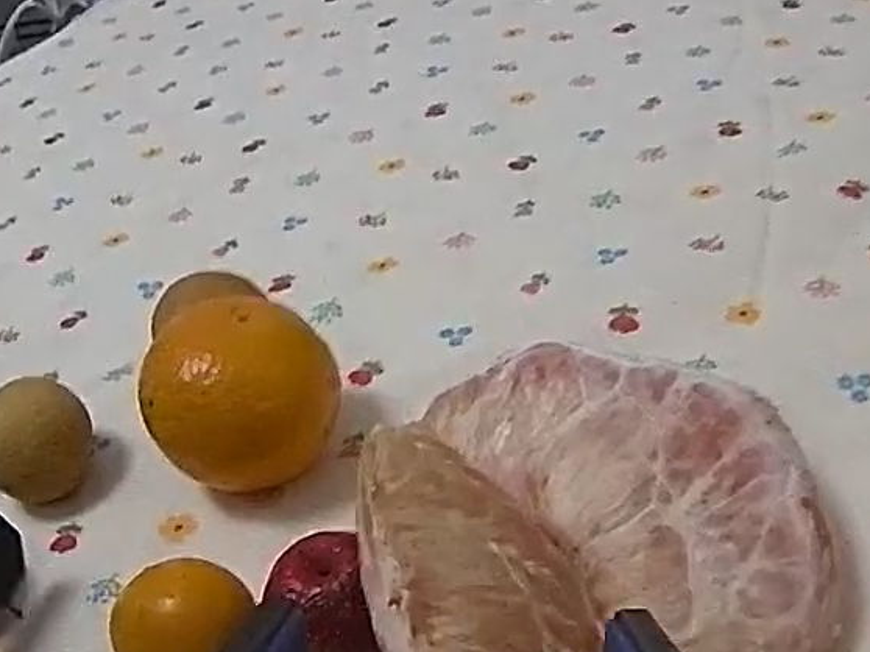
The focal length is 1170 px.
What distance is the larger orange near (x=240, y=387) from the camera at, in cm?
21.2
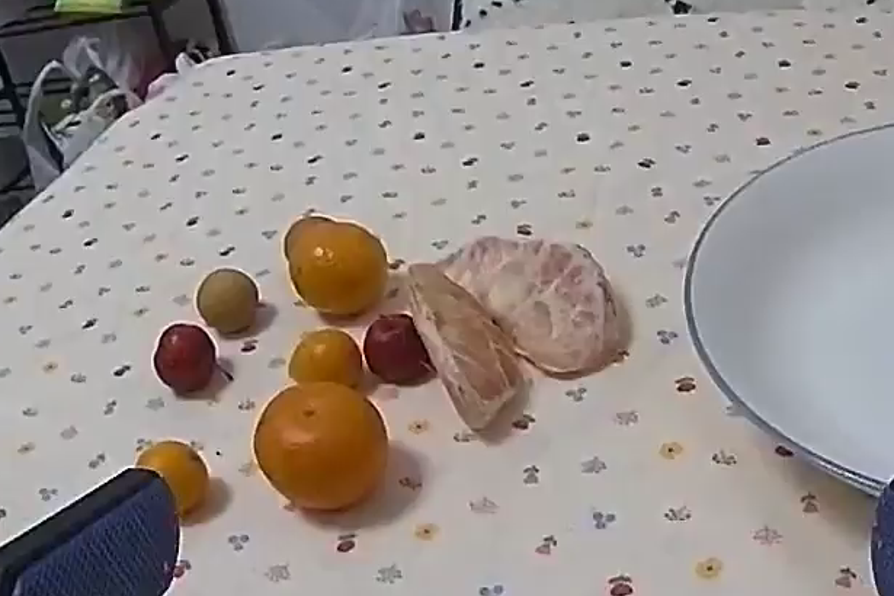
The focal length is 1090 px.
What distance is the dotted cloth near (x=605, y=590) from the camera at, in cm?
29.7
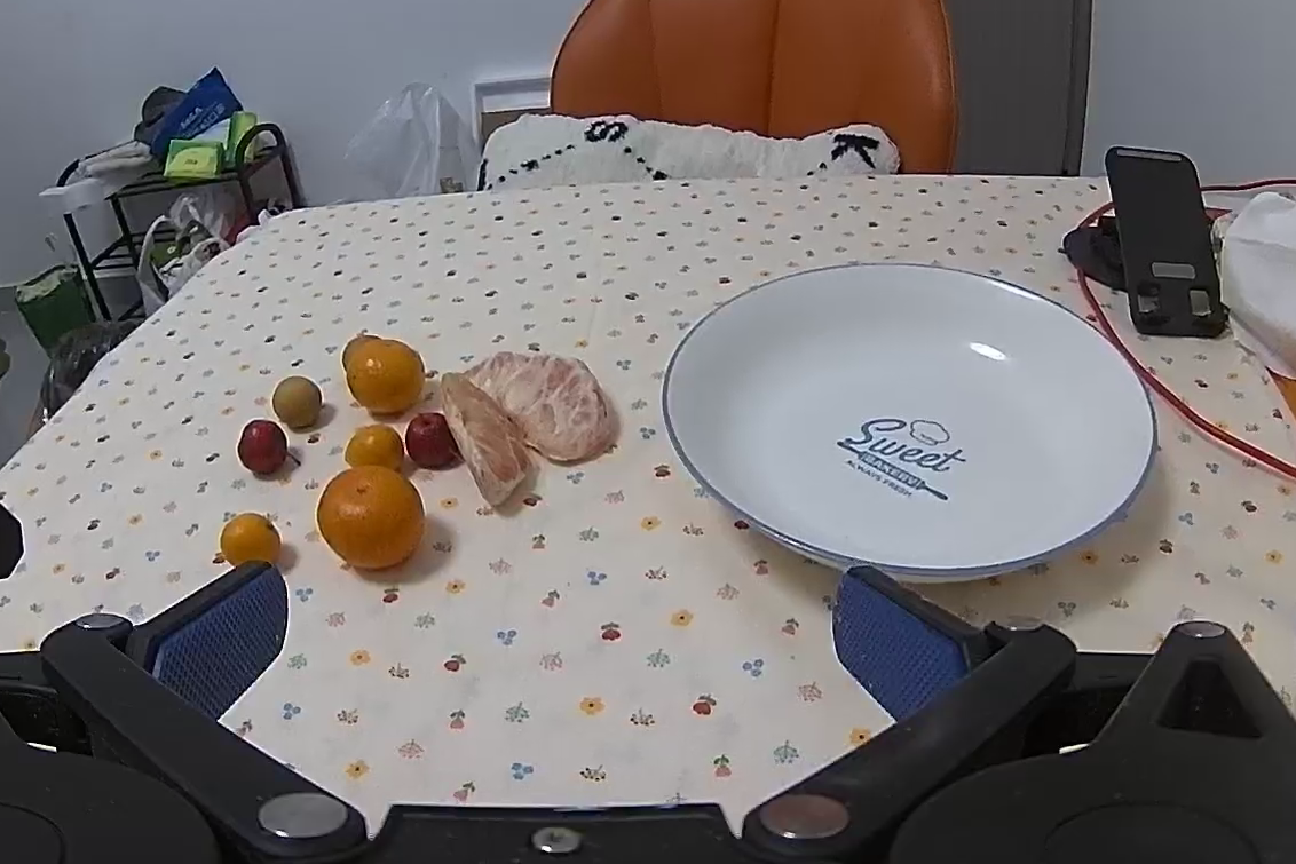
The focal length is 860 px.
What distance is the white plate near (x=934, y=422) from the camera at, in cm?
35.3
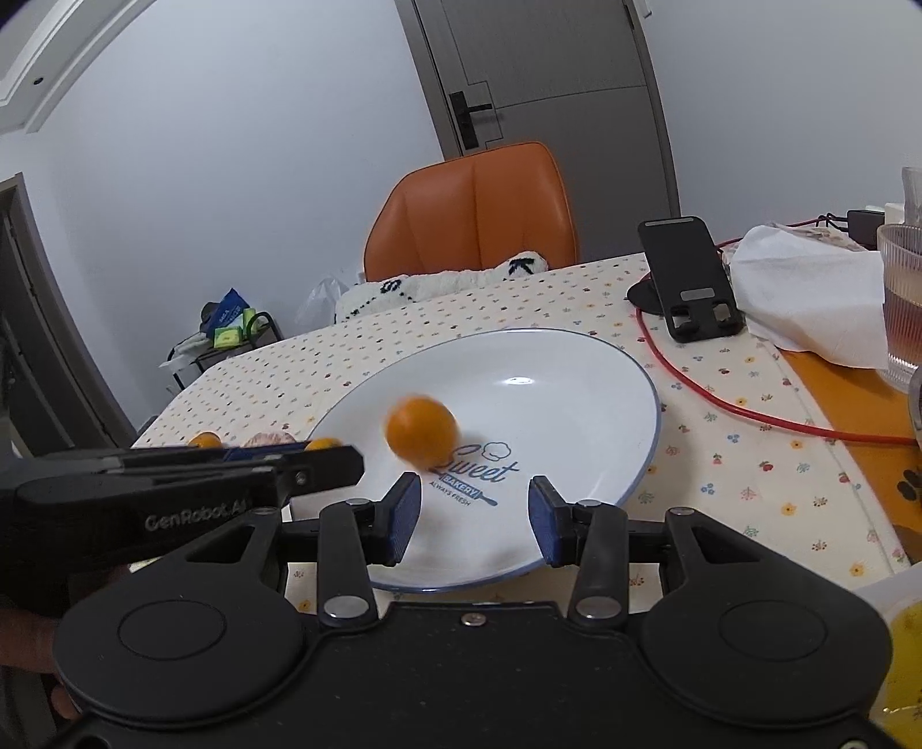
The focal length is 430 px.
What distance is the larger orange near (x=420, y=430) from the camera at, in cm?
23.5
